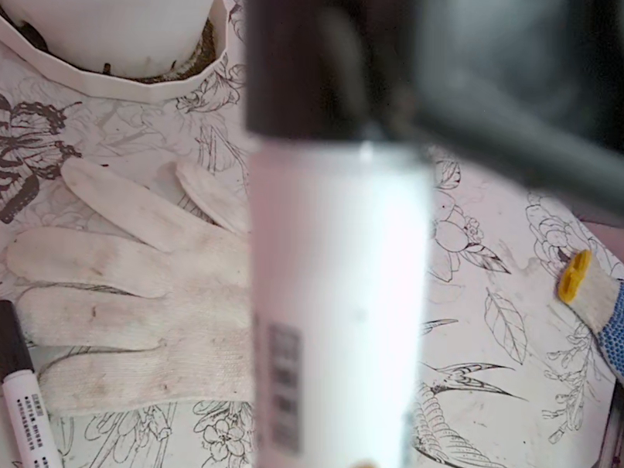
Please tell me whether the spot at (x=131, y=113) or the spot at (x=160, y=311) is farther from the camera. The more distant is the spot at (x=131, y=113).
Please tell me whether the spot at (x=3, y=415) or the spot at (x=22, y=33) is farther from the camera. The more distant is the spot at (x=22, y=33).
What's the camera's distance to the spot at (x=155, y=196)? I'd say 31.1 cm.
Estimate the real-world distance between the spot at (x=84, y=260) and the spot at (x=22, y=33). It's about 14.4 cm.
Please estimate how far the spot at (x=3, y=415) lies from the spot at (x=160, y=311). Approximately 8.3 cm.
So how far away from us is the spot at (x=84, y=260) in this picture? Somewhere near 27.3 cm.
From where this photo was taken, how far away is the spot at (x=118, y=244)? Its depth is about 28.6 cm.
What's the straight distance from the spot at (x=131, y=113) over to the spot at (x=155, y=196)? Around 6.4 cm.
